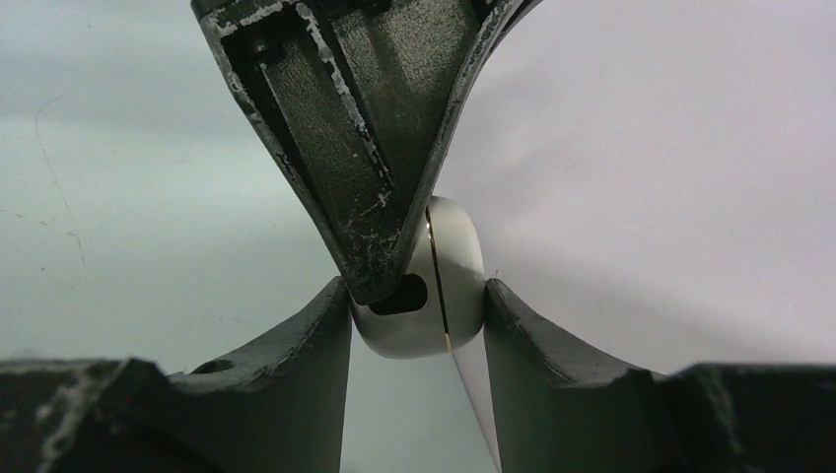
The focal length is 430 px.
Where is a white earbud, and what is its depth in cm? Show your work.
Position in the image: (422, 322)
Opposite edges: (386, 357), (476, 235)
Size in the image = sqrt((476 - 386)^2 + (357 - 235)^2) = 152 px
True size ≈ 4.9 cm
Depth = focal length * true size / size in the image = 430 * 4.9 / 152 = 13.9 cm
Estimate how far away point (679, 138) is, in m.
0.42
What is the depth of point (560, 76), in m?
0.49
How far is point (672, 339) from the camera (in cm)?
44.7
